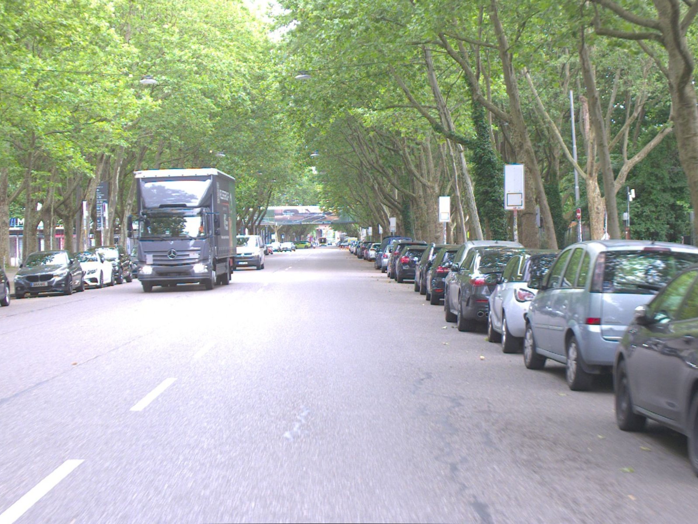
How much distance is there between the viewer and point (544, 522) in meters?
8.27

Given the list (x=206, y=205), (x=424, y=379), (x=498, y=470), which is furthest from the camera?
(x=206, y=205)

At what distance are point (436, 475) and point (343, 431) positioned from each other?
225 cm

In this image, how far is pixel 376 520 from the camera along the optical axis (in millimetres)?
8063

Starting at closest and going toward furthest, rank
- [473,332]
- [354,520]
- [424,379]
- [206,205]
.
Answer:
[354,520]
[424,379]
[473,332]
[206,205]

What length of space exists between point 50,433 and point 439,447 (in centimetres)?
306

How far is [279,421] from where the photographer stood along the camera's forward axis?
12.6 metres

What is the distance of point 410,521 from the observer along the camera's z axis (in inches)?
319

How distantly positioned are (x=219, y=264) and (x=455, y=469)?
37.1 meters

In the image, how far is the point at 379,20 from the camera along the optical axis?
1505 inches

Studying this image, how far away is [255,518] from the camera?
815 cm

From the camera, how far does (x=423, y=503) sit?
8.76 metres

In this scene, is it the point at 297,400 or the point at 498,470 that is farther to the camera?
the point at 297,400

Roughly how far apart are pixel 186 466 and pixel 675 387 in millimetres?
3688

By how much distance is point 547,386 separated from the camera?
1639 centimetres

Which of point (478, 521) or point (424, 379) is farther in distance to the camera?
point (424, 379)

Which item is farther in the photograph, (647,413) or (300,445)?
(647,413)

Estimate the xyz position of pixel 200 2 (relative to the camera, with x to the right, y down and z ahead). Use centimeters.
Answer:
(-750, -1296, 7517)

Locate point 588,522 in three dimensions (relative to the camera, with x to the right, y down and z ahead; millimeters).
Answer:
(1326, 1433, 8318)

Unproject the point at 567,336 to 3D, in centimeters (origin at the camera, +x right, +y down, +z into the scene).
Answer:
(244, 82, 1669)

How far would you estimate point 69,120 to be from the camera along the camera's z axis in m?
54.4

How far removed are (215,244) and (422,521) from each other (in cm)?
3894

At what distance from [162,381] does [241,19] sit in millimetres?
58731
